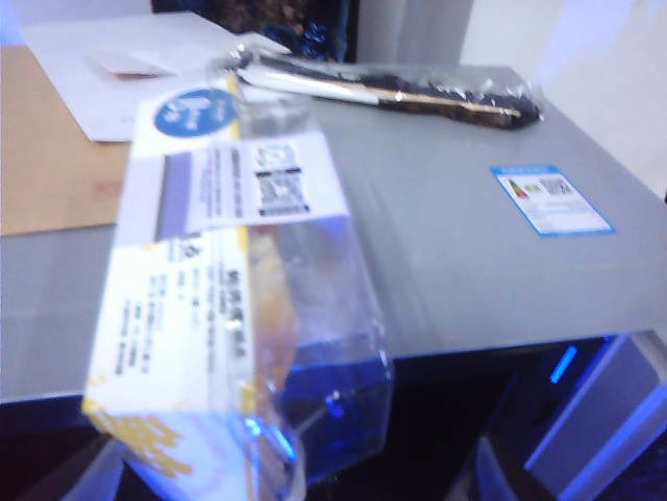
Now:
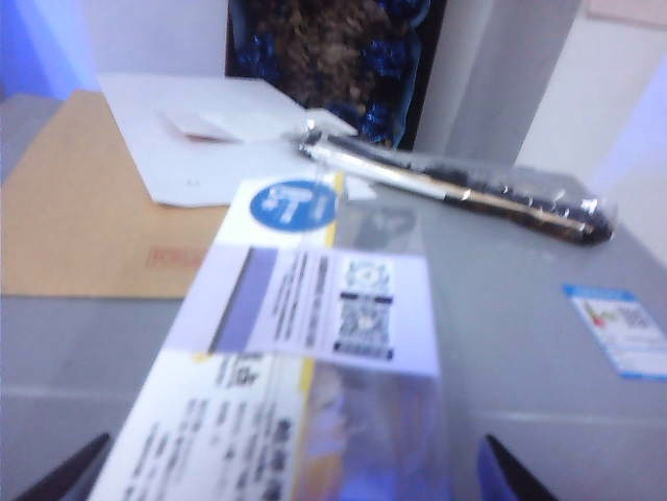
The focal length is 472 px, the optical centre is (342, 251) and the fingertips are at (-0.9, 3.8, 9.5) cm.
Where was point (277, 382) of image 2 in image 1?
[219, 247]
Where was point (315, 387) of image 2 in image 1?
[251, 244]
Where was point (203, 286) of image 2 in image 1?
[133, 195]
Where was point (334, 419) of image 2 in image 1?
[273, 261]
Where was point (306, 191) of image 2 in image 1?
[203, 99]
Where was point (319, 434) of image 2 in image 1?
[264, 273]
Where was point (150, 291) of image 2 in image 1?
[101, 218]
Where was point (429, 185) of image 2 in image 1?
[363, 92]
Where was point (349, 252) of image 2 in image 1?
[255, 141]
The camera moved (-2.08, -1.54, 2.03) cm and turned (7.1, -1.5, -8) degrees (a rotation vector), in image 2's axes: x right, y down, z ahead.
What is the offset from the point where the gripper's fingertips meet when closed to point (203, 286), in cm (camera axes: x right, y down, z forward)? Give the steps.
In image 1: (133, 195)
Lens distortion: small
Corrected for the turn = (133, 195) rotated by (-7.1, 1.5, 8) degrees = (155, 227)
Shift in y = 227 - 286 = -59 px
Pixels from centre = 227 - 251 = -24 px
Depth = (focal length * move down - pixels from centre * move ahead) / shift = (472 * (-1.54) - (-24) * 2.03) / (-59) = (-726.88 - (-48.72)) / (-59) = -678.16 / (-59) = 11.5 cm
Right of the camera = (x - centre x) * depth / focal length = (203 - 342) * 11.5 / 472 = -3.4 cm
Down from the camera = (y - centre y) * depth / focal length = (286 - 251) * 11.5 / 472 = 0.9 cm
Offset = (right, down, depth) - fingertips = (-3.4, 0.9, 11.5) - (-0.9, 3.8, 9.5) = (-2.5, -2.9, 2.0) cm
Would the fingertips close on that exact spot? no
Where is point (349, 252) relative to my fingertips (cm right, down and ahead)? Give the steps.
In image 1: (255, 141)
Lens distortion: small
Corrected for the turn = (255, 141) rotated by (-7.1, 1.5, 8) degrees = (281, 192)
Shift in x = 281 - 349 = -68 px
Pixels from centre = 281 - 342 = -61 px
Depth = (focal length * move right - pixels from centre * move ahead) / shift = (472 * (-2.08) - (-61) * 2.03) / (-68) = (-981.76 - (-123.83)) / (-68) = -857.93 / (-68) = 12.6 cm
Right of the camera = (x - centre x) * depth / focal length = (349 - 342) * 12.6 / 472 = 0.2 cm
Down from the camera = (y - centre y) * depth / focal length = (252 - 251) * 12.6 / 472 = 0.0 cm
Offset = (right, down, depth) - fingertips = (0.2, 0.0, 12.6) - (-0.9, 3.8, 9.5) = (1.1, -3.8, 3.1) cm
Would the fingertips close on that exact spot? no
